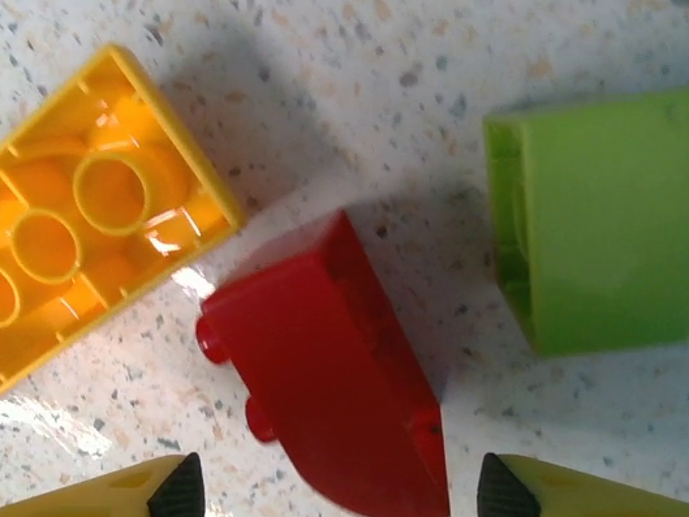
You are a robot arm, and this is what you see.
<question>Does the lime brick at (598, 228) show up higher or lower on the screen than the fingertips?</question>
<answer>higher</answer>
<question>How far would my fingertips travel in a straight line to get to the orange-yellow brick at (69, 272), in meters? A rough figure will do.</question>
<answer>0.06 meters</answer>
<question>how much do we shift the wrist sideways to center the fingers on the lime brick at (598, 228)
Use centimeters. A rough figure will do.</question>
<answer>3 centimeters right</answer>
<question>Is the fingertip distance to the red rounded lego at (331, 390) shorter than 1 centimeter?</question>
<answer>no</answer>
